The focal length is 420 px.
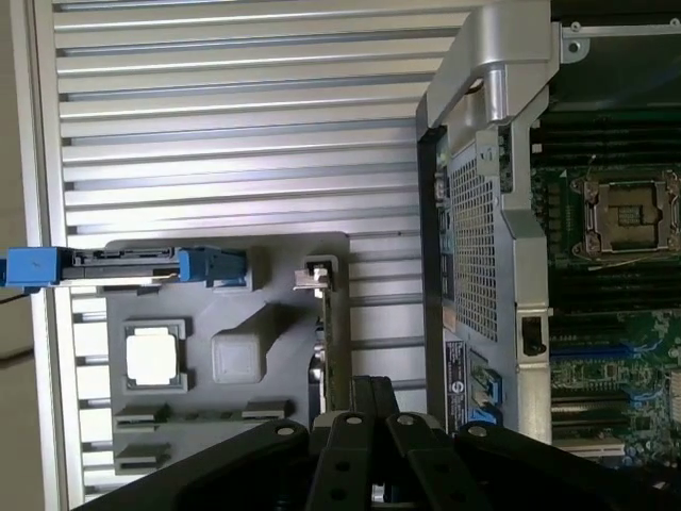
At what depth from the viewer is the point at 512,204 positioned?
0.733ft

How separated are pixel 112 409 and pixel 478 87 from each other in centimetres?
40.5

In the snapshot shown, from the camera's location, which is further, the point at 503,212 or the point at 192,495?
the point at 503,212

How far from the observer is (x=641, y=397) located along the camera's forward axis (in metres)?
0.36

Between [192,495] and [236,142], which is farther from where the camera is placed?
[236,142]

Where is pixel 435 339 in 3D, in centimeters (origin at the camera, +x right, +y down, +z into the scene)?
(8.2, 6.8, 36.3)

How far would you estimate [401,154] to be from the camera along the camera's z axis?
0.38 m

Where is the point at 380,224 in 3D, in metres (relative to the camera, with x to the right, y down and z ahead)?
(0.035, -0.032, 0.379)

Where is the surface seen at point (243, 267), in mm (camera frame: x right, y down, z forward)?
(-77, 6, 331)

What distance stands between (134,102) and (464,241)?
312mm

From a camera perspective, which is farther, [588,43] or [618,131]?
[618,131]

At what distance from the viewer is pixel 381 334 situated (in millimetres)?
381

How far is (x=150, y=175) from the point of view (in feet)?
1.24

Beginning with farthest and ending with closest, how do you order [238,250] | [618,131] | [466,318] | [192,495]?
[618,131] → [238,250] → [466,318] → [192,495]

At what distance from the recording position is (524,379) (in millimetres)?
211

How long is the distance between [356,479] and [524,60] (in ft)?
0.69

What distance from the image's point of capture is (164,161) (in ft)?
1.24

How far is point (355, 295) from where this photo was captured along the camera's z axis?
1.248ft

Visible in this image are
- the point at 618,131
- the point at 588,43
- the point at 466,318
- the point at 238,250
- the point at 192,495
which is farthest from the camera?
the point at 618,131

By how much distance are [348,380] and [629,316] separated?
251mm

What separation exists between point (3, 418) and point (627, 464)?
155.7 centimetres

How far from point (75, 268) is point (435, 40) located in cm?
33.9

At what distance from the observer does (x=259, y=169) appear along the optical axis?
1.239 ft
